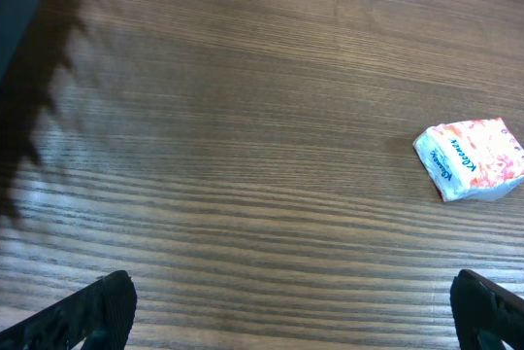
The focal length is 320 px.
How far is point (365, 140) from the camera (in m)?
0.251
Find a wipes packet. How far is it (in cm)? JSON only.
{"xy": [472, 154], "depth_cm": 22.7}
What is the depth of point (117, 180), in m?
0.198
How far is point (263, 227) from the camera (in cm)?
20.6
